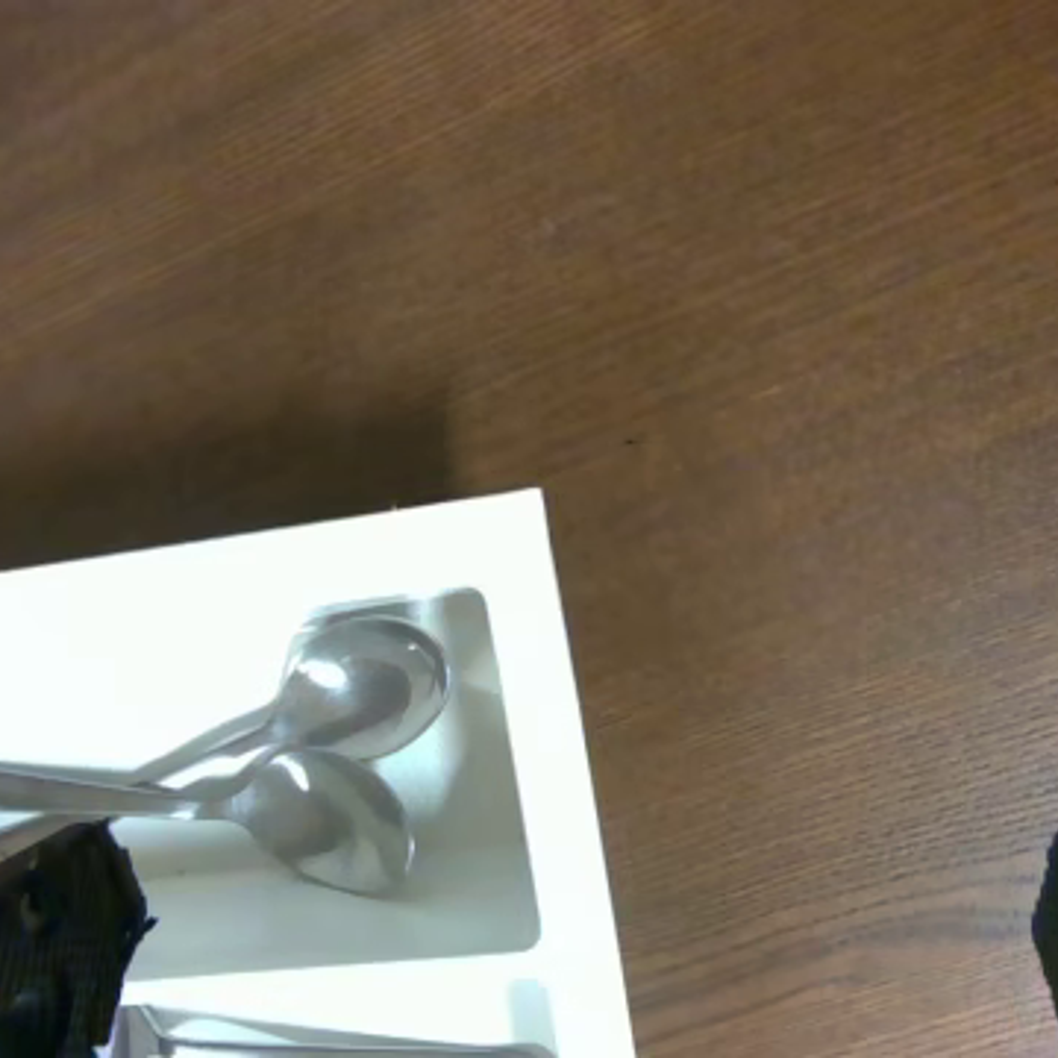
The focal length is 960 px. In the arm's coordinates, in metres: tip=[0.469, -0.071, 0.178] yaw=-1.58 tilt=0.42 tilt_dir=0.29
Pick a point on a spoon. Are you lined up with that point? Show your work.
Spoon: at (312, 806)
Spot straight below the gripper: (662, 631)
Error right in the picture: about -0.102 m
Error up in the picture: about -0.053 m
Picture right, in the arm's axes = (cos(yaw), sin(yaw)) = (cos(-1.58), sin(-1.58)) = (-0.009, -1.000)
Picture up, in the arm's axes = (-sin(yaw), cos(yaw)) = (1.000, -0.009)
Move = error right * picture right + error up * picture up = -0.102 * (-0.009, -1.000) + (-0.053) * (1.000, -0.009) = (-0.052, 0.102) m
Target = tip + move = (0.469, -0.071) + (-0.052, 0.102) = (0.417, 0.031) m
Distance to move = sqrt((-0.052)^2 + 0.102^2) = 0.114 m
Lined up (within 0.02 m)? 0.114 >= 0.02, so no
